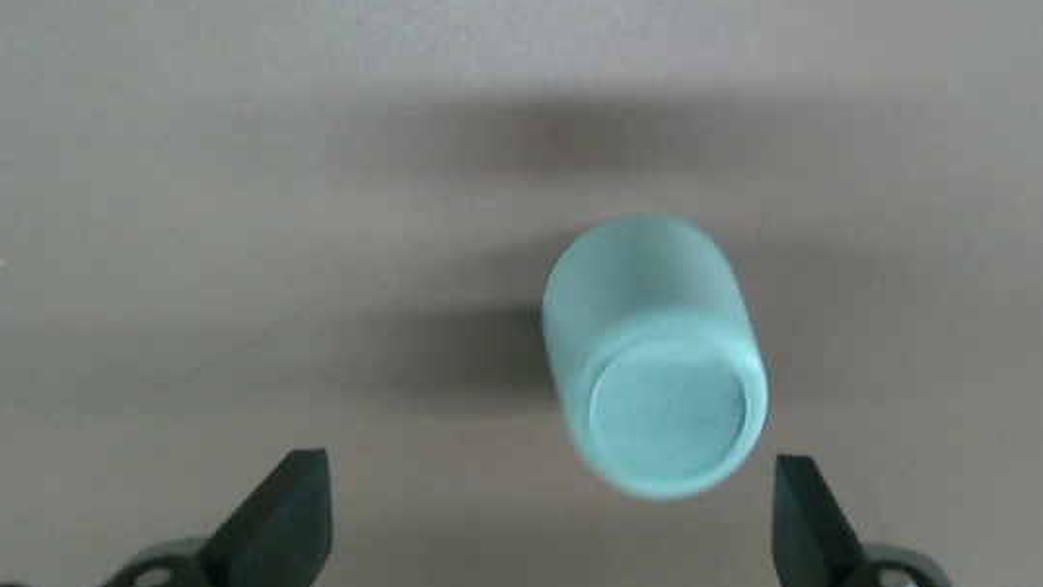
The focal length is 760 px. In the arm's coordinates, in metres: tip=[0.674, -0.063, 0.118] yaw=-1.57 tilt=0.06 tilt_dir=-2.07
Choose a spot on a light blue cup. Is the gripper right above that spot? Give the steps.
Light blue cup: pixel (654, 360)
Spot straight below the gripper: (560, 389)
Offset right in the picture ≈ 0.025 m
Offset up in the picture ≈ 0.011 m
Picture right, in the arm's axes = (cos(yaw), sin(yaw)) = (cos(-1.57), sin(-1.57)) = (0.001, -1.000)
Picture up, in the arm's axes = (-sin(yaw), cos(yaw)) = (1.000, 0.001)
Move = offset right × picture right + offset up × picture up = 0.025 × (0.001, -1.000) + 0.011 × (1.000, 0.001) = (0.011, -0.025) m
Goal = tip + move = (0.674, -0.063) + (0.011, -0.025) = (0.685, -0.088) m
Length of the move = √(0.011² + (-0.025)²) = 0.027 m
Lined up (within 0.02 m)? 0.027 ≥ 0.02, so no
